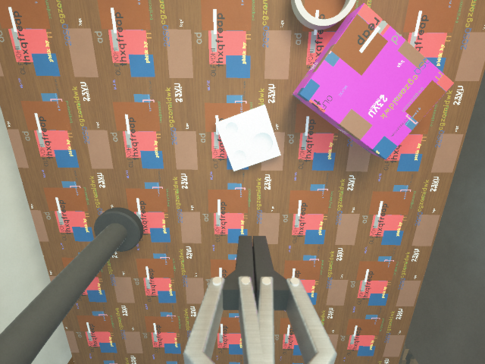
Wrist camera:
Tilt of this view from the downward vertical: 19 degrees
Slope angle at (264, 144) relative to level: 0 degrees
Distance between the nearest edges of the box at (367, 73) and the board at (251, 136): 1.9 in
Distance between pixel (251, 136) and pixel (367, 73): 7.7 in
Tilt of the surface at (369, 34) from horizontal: 0 degrees
